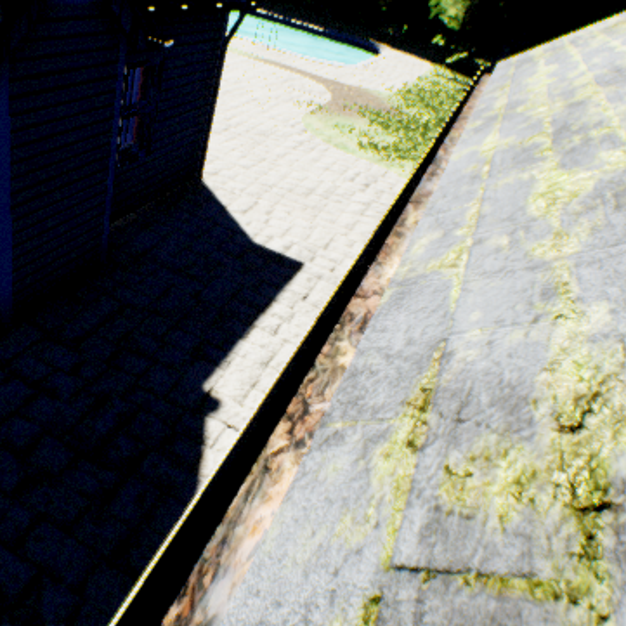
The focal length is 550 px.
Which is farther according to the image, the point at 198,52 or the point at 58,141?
the point at 198,52

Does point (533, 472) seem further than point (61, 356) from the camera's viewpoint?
No

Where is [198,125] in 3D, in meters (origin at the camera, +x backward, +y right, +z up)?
(-10.42, -2.25, 3.60)

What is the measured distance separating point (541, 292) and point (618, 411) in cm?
64

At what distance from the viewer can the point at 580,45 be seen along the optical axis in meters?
7.31

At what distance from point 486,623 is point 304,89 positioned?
69.4 ft

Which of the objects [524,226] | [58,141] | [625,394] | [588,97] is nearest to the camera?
[625,394]

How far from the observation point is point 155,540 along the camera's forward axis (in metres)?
4.74

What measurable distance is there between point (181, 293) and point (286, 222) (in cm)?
355

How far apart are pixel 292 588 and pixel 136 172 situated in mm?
8848

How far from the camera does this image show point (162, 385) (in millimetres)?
6248

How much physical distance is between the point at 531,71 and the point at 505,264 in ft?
18.6

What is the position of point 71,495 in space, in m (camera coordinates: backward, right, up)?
(-4.79, -2.22, -1.67)

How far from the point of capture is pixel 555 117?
4077mm

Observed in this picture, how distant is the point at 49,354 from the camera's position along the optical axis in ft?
19.9

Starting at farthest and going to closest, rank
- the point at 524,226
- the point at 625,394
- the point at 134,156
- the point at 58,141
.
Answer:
1. the point at 134,156
2. the point at 58,141
3. the point at 524,226
4. the point at 625,394

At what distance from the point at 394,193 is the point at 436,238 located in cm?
1146

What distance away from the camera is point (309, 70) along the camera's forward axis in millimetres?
23269

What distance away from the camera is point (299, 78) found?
70.3ft

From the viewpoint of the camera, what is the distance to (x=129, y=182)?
8.82 meters

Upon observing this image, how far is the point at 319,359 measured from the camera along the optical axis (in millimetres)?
2140

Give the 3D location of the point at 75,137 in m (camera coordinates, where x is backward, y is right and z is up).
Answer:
(-6.09, -2.78, 2.04)

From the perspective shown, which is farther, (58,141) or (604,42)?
(604,42)
